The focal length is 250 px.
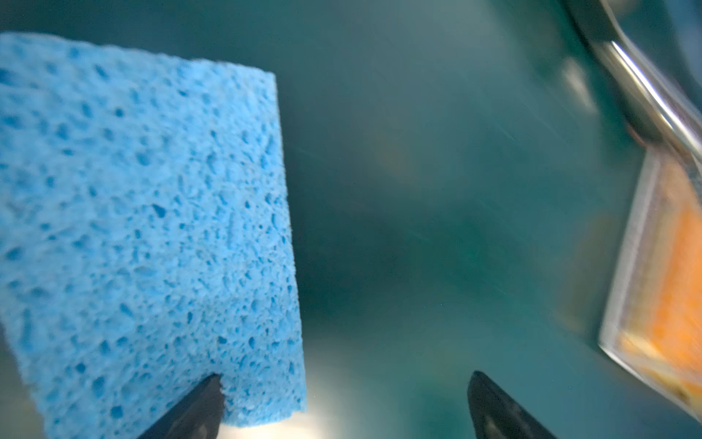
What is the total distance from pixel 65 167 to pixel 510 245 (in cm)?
20.9

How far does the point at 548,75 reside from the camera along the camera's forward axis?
0.170 m

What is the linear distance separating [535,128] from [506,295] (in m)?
0.108

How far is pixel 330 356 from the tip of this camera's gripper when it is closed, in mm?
24

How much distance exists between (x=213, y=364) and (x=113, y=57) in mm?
89

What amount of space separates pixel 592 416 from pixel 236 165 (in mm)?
344

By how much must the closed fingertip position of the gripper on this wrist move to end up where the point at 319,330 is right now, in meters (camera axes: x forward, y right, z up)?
(0.020, -0.012, 0.012)

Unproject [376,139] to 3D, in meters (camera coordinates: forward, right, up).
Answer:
(0.120, 0.015, 0.045)

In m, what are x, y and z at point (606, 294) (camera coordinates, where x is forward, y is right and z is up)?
(0.218, 0.231, -0.044)

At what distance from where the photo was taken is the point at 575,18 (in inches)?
6.94

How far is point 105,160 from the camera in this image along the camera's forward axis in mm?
66

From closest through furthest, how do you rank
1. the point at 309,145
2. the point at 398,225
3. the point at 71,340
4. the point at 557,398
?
the point at 71,340, the point at 309,145, the point at 398,225, the point at 557,398

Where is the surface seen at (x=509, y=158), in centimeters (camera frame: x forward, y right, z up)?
(15.9, 10.6, 4.9)

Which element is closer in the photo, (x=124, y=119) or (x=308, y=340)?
(x=124, y=119)

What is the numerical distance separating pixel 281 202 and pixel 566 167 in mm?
215

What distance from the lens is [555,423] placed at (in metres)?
0.200

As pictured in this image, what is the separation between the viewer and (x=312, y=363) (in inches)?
4.46

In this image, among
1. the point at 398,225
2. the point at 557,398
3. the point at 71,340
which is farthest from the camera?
the point at 557,398

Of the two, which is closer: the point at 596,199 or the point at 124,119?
the point at 124,119

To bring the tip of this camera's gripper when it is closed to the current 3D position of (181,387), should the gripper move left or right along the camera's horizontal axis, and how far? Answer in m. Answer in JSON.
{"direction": "left", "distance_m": 0.051}

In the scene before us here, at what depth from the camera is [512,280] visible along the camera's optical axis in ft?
0.549

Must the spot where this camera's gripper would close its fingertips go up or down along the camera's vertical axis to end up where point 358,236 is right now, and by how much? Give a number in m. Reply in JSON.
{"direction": "up", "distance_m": 0.052}

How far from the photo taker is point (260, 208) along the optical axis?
8.4 centimetres

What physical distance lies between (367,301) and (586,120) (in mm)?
221

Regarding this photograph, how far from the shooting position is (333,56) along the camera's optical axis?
0.109 m

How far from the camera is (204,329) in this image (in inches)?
3.11

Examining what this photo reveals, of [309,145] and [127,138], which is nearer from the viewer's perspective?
[127,138]
